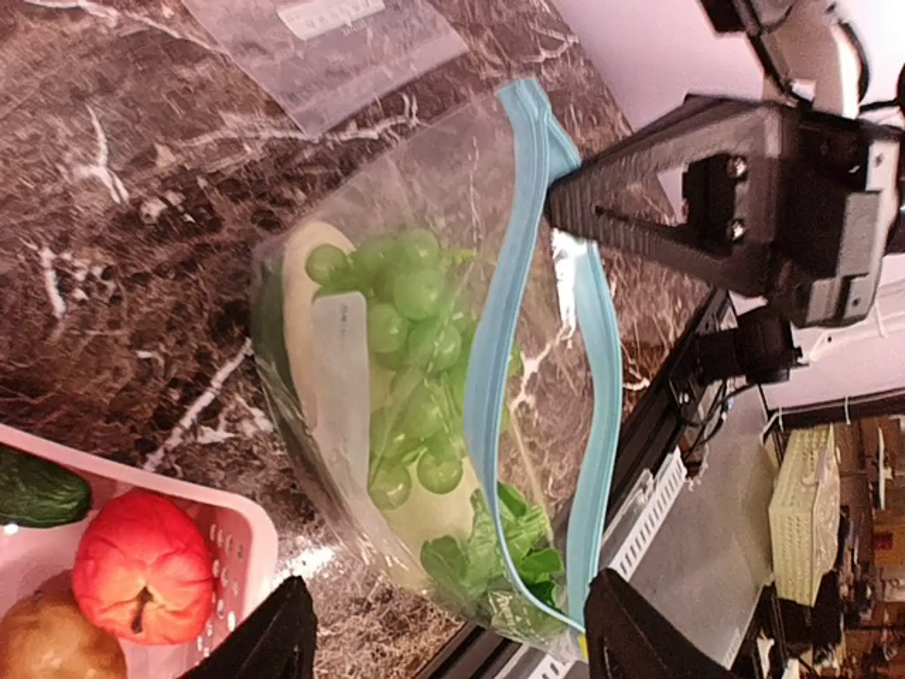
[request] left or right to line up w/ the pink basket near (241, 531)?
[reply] left
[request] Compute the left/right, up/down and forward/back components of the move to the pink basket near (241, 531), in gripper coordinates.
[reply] left: 8.1 centimeters / down: 5.0 centimeters / forward: 6.2 centimeters
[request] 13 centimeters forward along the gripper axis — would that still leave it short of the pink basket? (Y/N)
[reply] N
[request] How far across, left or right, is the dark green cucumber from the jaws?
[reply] left: 17.0 centimeters
